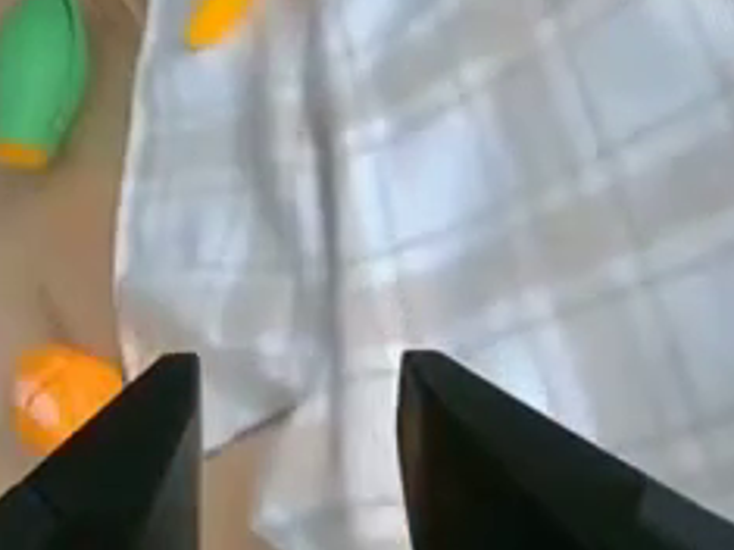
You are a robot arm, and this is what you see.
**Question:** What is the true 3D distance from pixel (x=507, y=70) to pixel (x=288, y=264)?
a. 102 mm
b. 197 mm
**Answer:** a

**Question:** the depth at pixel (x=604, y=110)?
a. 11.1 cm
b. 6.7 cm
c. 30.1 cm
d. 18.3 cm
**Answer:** c

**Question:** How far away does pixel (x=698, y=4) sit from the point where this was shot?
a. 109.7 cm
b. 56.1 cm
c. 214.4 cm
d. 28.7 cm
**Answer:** d

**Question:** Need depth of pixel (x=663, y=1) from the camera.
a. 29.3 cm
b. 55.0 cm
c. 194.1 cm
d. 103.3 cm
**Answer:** a

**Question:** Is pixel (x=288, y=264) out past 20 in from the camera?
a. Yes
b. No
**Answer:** b

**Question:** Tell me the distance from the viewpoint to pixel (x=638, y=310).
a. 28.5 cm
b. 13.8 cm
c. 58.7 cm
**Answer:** a

